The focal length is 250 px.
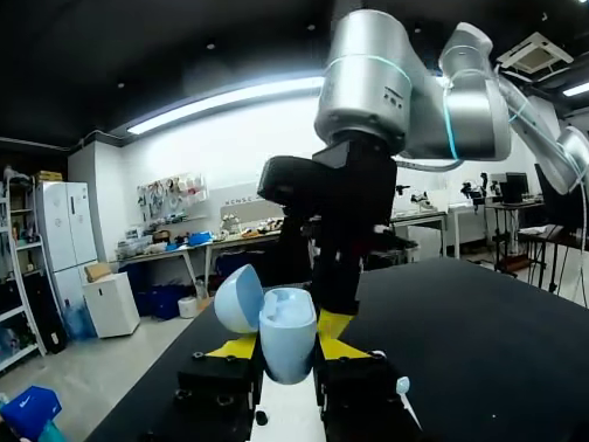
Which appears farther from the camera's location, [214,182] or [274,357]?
[214,182]

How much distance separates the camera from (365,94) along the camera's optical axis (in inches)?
7.52

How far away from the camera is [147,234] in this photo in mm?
3089

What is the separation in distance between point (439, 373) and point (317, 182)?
241 millimetres

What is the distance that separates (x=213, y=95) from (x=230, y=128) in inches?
24.90

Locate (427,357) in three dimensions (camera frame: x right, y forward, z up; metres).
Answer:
(0.163, 0.235, -0.162)

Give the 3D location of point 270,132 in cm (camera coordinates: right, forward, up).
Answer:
(-31.3, 312.8, 117.6)

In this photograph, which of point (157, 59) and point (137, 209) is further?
point (137, 209)

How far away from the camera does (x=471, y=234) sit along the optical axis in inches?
119.84

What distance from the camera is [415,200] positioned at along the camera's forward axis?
2.336 m

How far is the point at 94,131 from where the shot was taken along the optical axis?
8.273 feet

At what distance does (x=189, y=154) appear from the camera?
315.6cm

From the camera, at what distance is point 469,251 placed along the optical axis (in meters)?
3.030

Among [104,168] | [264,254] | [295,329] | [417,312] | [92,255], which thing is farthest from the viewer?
[104,168]

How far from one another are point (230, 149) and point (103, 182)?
1955mm

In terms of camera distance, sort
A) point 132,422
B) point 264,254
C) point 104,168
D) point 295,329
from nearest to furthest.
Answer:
point 295,329, point 132,422, point 264,254, point 104,168

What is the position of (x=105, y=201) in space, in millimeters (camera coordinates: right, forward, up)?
(-2663, 2746, 334)

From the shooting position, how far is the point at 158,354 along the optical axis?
5.109ft

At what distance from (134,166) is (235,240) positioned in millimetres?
2228

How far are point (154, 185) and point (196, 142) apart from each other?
0.869 m

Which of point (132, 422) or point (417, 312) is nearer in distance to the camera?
point (132, 422)

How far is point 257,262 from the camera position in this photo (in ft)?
7.438

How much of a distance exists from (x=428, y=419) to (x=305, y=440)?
112mm
